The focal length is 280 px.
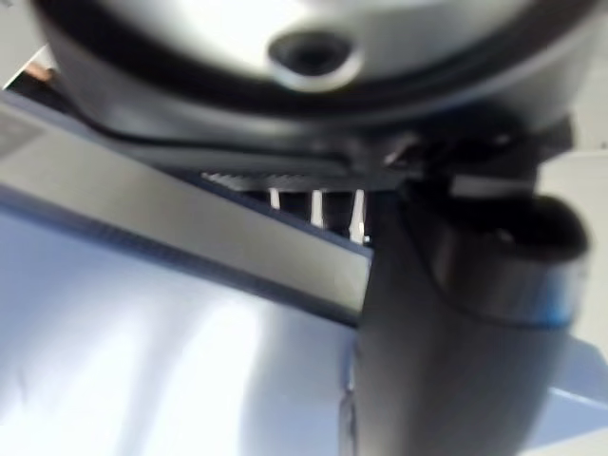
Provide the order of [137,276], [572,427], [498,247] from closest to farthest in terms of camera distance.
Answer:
[498,247], [137,276], [572,427]

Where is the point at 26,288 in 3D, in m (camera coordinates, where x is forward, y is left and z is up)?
(0.062, 0.065, -0.009)

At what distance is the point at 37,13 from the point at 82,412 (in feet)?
0.310

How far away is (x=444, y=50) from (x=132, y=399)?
0.110m

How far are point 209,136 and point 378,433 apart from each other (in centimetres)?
7.4

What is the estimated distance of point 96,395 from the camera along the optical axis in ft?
0.254

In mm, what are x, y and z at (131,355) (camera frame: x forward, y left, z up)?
(73, 48, -28)

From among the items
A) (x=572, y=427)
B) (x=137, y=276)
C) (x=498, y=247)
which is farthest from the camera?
(x=572, y=427)

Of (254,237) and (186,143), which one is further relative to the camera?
(254,237)

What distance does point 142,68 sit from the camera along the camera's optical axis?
4.8 centimetres

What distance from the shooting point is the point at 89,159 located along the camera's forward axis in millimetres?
66

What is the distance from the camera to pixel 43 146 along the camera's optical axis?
62 mm

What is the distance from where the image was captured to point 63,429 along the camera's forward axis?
0.080 m

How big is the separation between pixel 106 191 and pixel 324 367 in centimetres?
7.1

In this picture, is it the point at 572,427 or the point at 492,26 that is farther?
the point at 572,427

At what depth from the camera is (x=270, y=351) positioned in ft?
0.256

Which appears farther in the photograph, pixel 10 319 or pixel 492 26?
pixel 10 319

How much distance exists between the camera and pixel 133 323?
0.069 meters

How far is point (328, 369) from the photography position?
0.083 m

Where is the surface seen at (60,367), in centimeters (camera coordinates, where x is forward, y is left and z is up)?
(7.2, 6.6, -3.1)

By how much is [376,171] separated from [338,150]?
1.1cm

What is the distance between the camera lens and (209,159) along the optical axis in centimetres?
6.1
